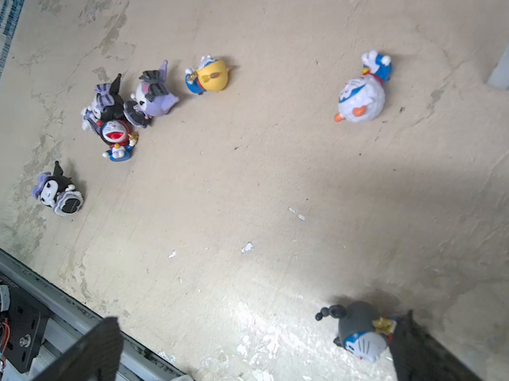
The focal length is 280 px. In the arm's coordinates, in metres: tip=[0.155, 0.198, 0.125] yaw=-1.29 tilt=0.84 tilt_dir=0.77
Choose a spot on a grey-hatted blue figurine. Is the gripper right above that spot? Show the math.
Grey-hatted blue figurine: at (363, 335)
Spot straight below the gripper: (331, 293)
Offset right in the picture ~ 0.022 m
Offset up in the picture ~ -0.016 m
Picture right, in the arm's axes = (cos(yaw), sin(yaw)) = (cos(-1.29), sin(-1.29)) = (0.277, -0.961)
Picture up, in the arm's axes = (-sin(yaw), cos(yaw)) = (0.961, 0.277)
Move = offset right * picture right + offset up * picture up = 0.022 * (0.277, -0.961) + (-0.016) * (0.961, 0.277) = (-0.009, -0.026) m
Goal = tip + move = (0.155, 0.198) + (-0.009, -0.026) = (0.146, 0.172) m
Distance to move = sqrt((-0.009)**2 + (-0.026)**2) = 0.028 m
Lined up (within 0.02 m)? 0.028 >= 0.02, so no
